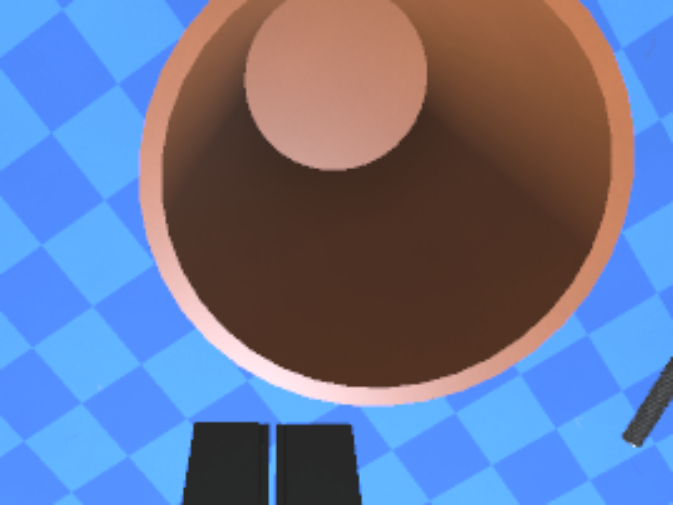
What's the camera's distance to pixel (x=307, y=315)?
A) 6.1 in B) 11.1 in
A)
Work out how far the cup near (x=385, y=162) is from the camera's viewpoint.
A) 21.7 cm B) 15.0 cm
A)
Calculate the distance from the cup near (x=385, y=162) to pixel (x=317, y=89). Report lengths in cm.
2.2 cm
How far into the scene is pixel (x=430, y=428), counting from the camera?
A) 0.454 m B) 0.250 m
B)
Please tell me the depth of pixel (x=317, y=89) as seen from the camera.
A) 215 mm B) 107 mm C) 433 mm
A)
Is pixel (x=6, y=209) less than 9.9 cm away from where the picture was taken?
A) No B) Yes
A)
